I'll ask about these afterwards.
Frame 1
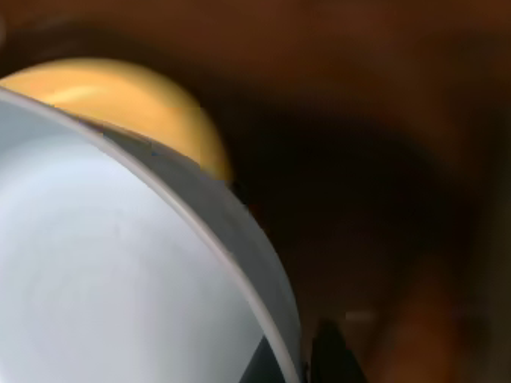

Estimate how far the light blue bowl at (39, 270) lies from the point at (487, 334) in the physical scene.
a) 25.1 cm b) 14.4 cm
a)
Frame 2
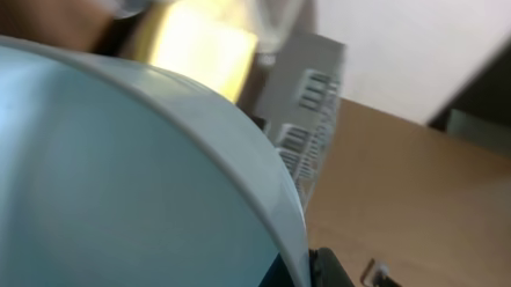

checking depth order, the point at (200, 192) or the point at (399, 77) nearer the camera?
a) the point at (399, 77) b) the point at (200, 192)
b)
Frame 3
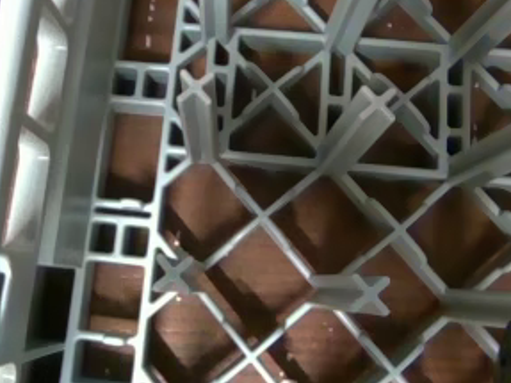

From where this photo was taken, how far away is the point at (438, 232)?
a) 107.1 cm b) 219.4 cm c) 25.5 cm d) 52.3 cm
c)
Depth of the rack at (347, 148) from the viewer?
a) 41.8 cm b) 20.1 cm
b)
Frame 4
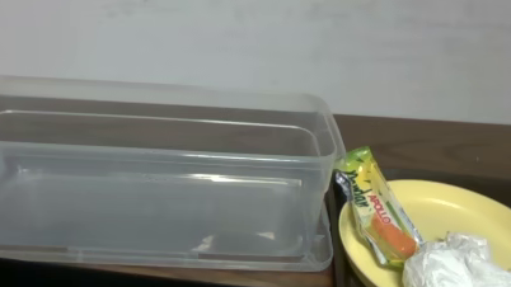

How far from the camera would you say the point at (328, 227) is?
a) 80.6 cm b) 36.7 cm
b)
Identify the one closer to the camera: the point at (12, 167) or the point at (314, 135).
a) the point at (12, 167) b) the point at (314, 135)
a)
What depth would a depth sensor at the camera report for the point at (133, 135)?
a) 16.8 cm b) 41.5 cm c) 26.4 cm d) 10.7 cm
b)
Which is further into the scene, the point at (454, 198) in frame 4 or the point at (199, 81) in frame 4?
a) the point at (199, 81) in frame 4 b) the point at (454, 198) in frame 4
a)
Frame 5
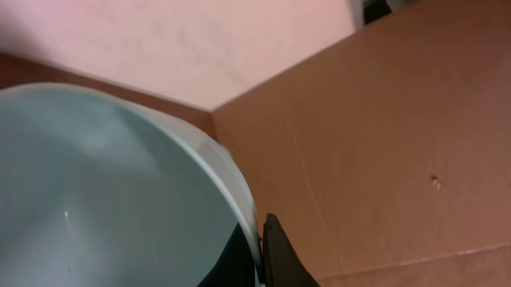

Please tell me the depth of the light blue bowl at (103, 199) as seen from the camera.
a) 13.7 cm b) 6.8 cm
a)
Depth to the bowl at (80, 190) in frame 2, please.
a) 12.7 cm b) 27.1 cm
a)
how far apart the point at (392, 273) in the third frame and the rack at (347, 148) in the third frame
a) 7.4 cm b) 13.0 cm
a)
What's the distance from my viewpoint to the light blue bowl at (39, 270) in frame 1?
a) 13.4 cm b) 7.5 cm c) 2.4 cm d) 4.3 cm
a)
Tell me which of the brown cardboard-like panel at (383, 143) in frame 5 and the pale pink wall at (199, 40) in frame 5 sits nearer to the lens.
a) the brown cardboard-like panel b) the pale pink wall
b)
